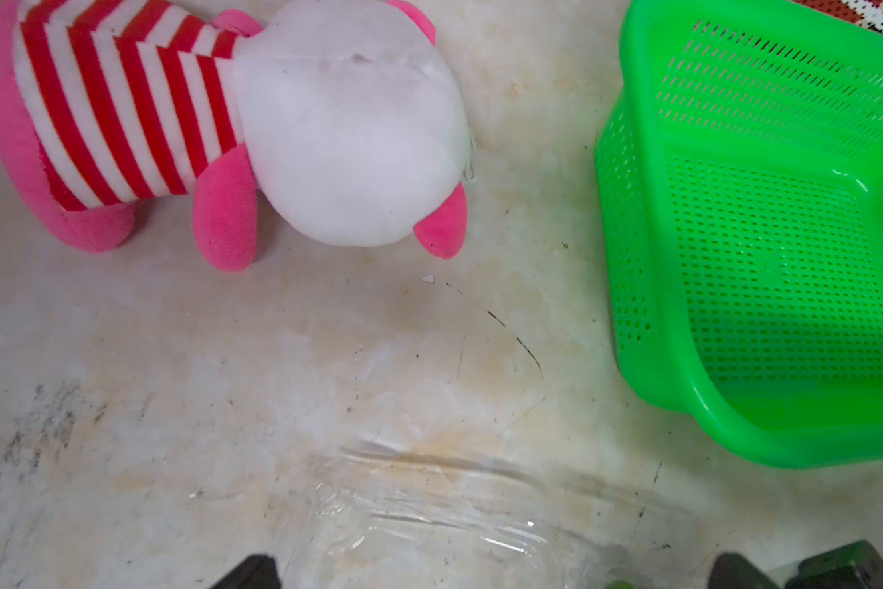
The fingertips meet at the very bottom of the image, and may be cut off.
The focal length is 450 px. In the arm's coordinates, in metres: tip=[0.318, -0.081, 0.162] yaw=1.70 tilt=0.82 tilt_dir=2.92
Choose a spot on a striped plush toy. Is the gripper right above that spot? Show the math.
Striped plush toy: at (140, 104)
Spot straight below the gripper: (390, 514)
Error right in the image: about -0.114 m
Error up in the image: about 0.147 m
Image right, in the arm's axes = (cos(yaw), sin(yaw)) = (cos(1.70), sin(1.70)) = (-0.129, 0.992)
Image up, in the arm's axes = (-sin(yaw), cos(yaw)) = (-0.992, -0.129)
Move = error right * image right + error up * image up = -0.114 * (-0.129, 0.992) + 0.147 * (-0.992, -0.129) = (-0.131, -0.132) m
New position = tip + move = (0.318, -0.081) + (-0.131, -0.132) = (0.187, -0.213) m
Distance to move = sqrt((-0.131)^2 + (-0.132)^2) = 0.186 m
Lined up (within 0.02 m)? 0.186 >= 0.02, so no
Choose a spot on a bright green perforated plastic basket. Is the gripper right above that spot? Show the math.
Bright green perforated plastic basket: at (849, 308)
Spot straight below the gripper: (390, 514)
Error right in the image: about 0.382 m
Error up in the image: about 0.143 m
Image right, in the arm's axes = (cos(yaw), sin(yaw)) = (cos(1.70), sin(1.70)) = (-0.129, 0.992)
Image up, in the arm's axes = (-sin(yaw), cos(yaw)) = (-0.992, -0.129)
Move = error right * image right + error up * image up = 0.382 * (-0.129, 0.992) + 0.143 * (-0.992, -0.129) = (-0.191, 0.360) m
New position = tip + move = (0.318, -0.081) + (-0.191, 0.360) = (0.127, 0.279) m
Distance to move = sqrt((-0.191)^2 + 0.360^2) = 0.408 m
Lined up (within 0.02 m)? 0.408 >= 0.02, so no
